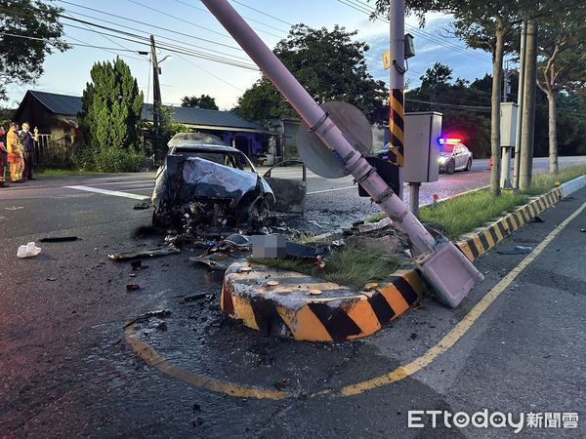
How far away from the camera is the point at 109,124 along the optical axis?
2316cm

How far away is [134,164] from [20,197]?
1167cm

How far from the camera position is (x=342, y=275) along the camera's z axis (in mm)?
4070

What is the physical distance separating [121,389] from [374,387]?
62.2 inches

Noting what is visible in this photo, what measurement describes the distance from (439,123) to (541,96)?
5533 cm

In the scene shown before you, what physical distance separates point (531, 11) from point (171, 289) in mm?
8990

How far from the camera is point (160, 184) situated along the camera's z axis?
7246 mm

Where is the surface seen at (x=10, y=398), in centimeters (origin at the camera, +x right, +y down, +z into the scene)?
(-168, 106, 267)

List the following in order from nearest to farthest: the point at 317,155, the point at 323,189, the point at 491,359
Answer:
the point at 491,359 → the point at 317,155 → the point at 323,189

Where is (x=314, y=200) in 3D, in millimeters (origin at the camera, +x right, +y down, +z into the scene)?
(583, -505, 11922)

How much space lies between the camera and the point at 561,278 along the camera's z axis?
5.18 meters

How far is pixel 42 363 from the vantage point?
3115 mm

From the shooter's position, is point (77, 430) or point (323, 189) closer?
point (77, 430)

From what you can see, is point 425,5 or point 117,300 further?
point 425,5

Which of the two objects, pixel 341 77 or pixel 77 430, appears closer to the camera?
pixel 77 430

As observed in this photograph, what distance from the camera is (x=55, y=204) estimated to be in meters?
10.4

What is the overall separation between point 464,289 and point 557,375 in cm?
138

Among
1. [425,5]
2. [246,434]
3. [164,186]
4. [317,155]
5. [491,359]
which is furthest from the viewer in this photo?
[425,5]

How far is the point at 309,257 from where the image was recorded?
4.57 m

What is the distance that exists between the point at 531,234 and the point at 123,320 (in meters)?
6.85

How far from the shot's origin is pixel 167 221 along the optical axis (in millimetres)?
7496

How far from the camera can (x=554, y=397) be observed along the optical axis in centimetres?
273

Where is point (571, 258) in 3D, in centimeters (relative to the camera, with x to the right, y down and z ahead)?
(377, 52, 608)
